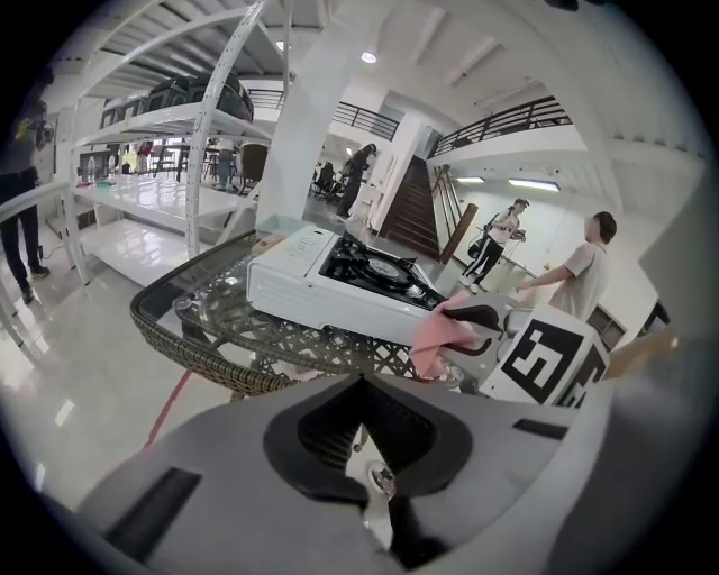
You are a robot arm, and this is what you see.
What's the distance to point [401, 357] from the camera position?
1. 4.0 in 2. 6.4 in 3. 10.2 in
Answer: 3
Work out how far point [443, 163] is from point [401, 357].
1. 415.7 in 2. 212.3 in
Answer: 2
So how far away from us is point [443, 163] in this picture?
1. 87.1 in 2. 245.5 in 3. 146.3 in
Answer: 3
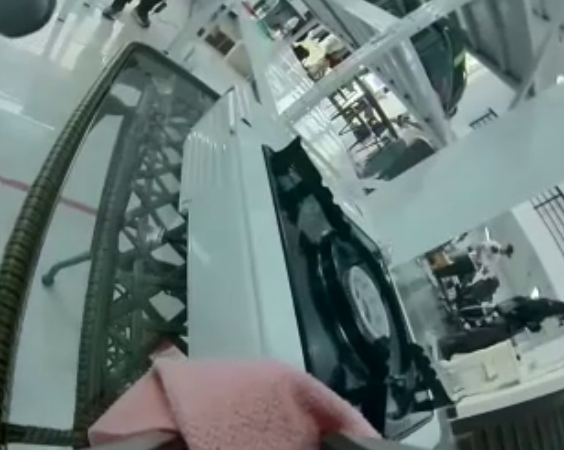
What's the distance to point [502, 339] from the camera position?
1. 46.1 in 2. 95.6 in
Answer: 2
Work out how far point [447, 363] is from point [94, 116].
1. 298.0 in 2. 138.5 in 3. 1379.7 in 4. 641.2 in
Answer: 2
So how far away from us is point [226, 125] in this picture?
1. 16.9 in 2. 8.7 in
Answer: 2
